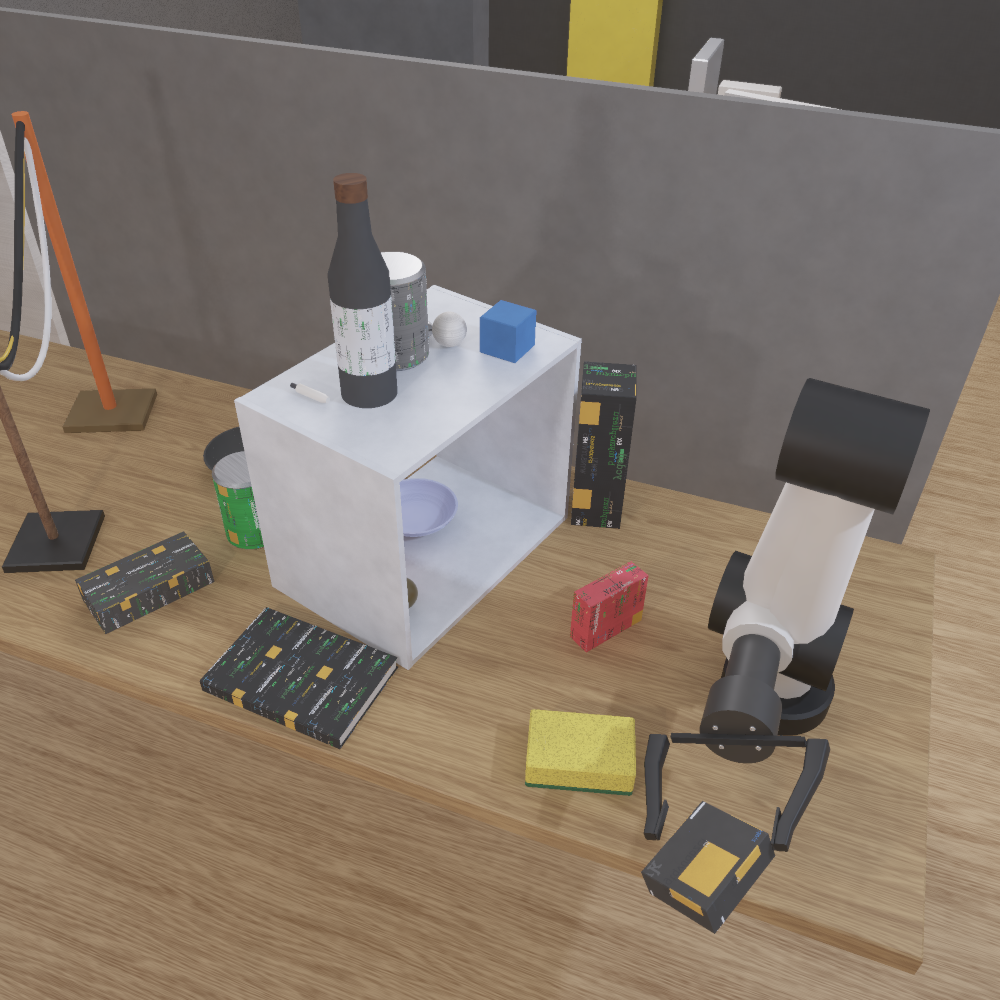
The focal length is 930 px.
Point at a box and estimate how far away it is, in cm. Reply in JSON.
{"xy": [603, 443], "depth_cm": 116.0}
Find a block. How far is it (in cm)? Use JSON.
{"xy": [507, 331], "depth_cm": 102.1}
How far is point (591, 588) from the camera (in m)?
1.052
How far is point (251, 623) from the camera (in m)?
1.085
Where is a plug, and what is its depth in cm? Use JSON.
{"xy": [310, 393], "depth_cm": 97.7}
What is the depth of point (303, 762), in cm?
181.5
